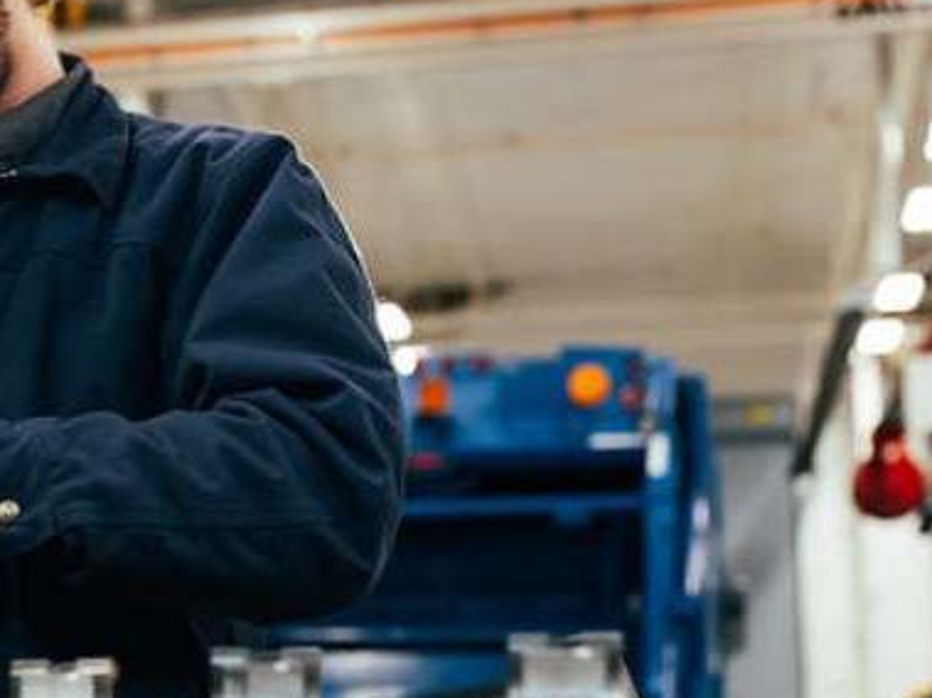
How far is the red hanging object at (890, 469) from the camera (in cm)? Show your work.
Edge pixels: (890, 419), (890, 520)
Actual size ≈ 36.2 cm
Apparent size = 520 − 419 = 101 px
Focal length ≈ 2090 px
Distance from the camera = focal length × actual size ÷ apparent size = 2090 × 36.2 ÷ 101 = 749.1 cm
